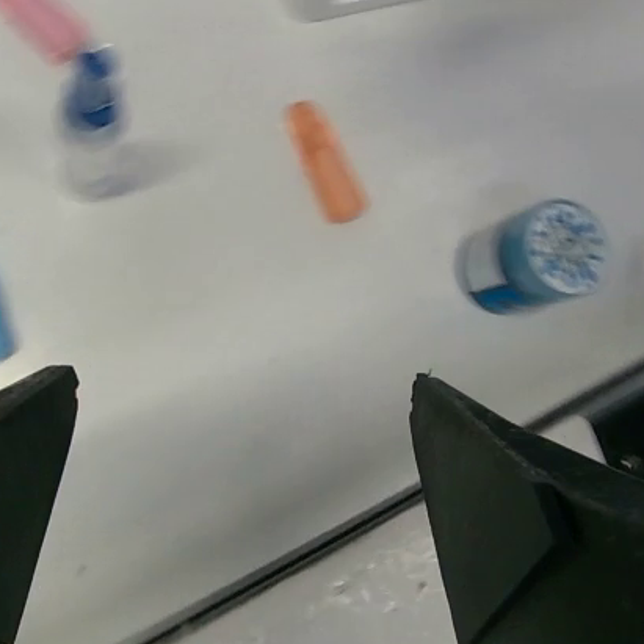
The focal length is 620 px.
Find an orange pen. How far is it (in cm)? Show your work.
Pixel: (336, 185)
Edges: (296, 104), (352, 219)
Span in the image = sqrt((352 - 296)**2 + (219 - 104)**2) = 128 px
Real span ~ 8.6 cm
Depth = focal length * real span / span in the image = 620 * 8.6 / 128 = 41.7 cm
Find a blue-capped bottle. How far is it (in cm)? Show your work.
Pixel: (93, 123)
Edges: (62, 125), (123, 120)
Span in the image = sqrt((123 - 62)**2 + (125 - 120)**2) = 61 px
Real span ~ 2.8 cm
Depth = focal length * real span / span in the image = 620 * 2.8 / 61 = 28.5 cm
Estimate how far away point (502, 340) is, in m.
0.437
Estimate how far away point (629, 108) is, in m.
0.511
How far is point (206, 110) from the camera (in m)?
0.396
